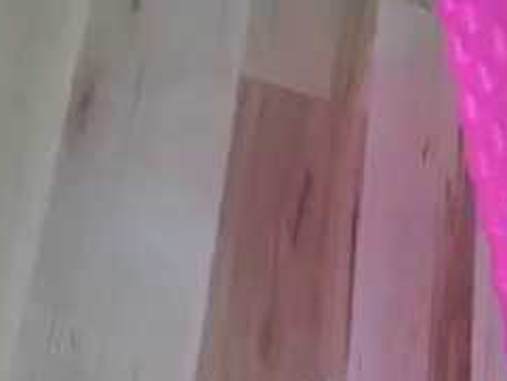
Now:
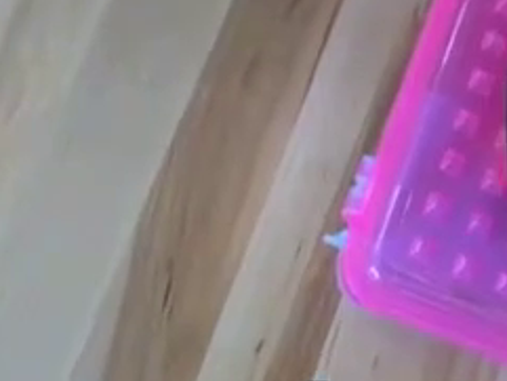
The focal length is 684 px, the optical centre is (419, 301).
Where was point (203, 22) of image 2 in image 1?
[182, 285]
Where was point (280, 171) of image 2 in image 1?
out of view
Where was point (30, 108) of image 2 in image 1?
out of view
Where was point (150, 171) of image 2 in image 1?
out of view
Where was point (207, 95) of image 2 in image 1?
out of view
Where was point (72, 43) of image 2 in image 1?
out of view
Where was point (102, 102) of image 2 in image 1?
out of view
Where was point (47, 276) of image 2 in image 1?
out of view
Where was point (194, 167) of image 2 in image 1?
out of view
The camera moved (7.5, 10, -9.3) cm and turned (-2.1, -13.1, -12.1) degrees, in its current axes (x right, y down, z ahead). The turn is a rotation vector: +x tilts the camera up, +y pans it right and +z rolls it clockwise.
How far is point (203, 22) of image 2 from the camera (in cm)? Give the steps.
Match in image 1: (182, 285)
Lens distortion: small
With the camera's turn undone = (182, 285) rotated by (2.1, 13.1, 12.1) degrees = (356, 230)
Parallax in y = 230 − 22 = 208 px
Pixels from centre = 230 − 301 = -71 px
Depth = (focal length × move down − pixels from centre × move ahead) ÷ parallax = (684 × 10 − (-71) × (-9.3)) ÷ 208 = (6840 − 660.3) ÷ 208 = 6179.7 ÷ 208 = 29.7 cm
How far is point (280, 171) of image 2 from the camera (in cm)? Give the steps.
Match in image 1: out of view, so can't triangulate
Estimated depth ≈ 29.8 cm
